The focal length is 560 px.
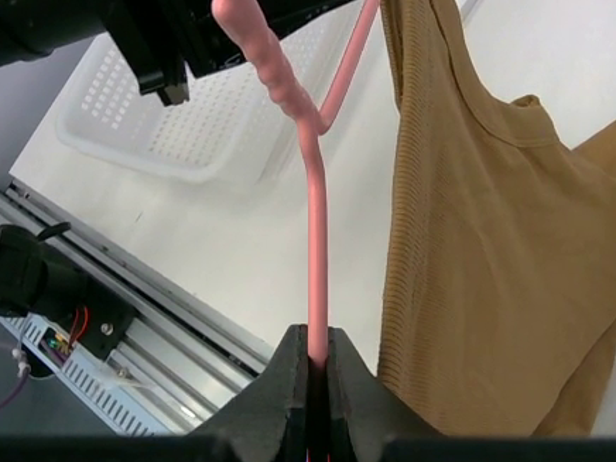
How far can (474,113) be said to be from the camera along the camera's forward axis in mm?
232

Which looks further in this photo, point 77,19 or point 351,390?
point 77,19

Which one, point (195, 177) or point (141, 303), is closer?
point (195, 177)

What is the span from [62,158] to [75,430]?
0.37m

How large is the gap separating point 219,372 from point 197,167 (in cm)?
24.6

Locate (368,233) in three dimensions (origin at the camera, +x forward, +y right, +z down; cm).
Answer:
(54.2, 5.9, 0.3)

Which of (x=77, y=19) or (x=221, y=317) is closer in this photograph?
(x=77, y=19)

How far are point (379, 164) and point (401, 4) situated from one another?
373 millimetres

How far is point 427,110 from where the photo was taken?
0.19 meters

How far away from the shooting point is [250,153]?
57.6cm

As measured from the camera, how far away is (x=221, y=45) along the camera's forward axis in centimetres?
21.0

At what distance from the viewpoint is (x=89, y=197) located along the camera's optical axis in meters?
0.73

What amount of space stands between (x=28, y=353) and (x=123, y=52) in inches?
23.34

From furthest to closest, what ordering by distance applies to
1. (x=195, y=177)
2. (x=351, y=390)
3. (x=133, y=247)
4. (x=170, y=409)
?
1. (x=133, y=247)
2. (x=170, y=409)
3. (x=195, y=177)
4. (x=351, y=390)

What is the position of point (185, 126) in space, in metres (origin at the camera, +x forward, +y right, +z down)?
(0.696, -0.151, -0.129)

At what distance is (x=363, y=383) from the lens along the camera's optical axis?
3.79 inches

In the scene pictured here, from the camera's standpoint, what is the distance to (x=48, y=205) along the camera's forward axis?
2.522 feet

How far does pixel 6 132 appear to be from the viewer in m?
0.85

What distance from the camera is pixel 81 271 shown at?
660mm

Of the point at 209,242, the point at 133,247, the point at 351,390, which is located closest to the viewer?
the point at 351,390

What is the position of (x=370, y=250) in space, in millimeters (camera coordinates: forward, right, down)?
(534, 61, 19)

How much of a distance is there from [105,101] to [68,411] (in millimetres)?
371

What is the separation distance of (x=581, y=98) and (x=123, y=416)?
55.3 cm
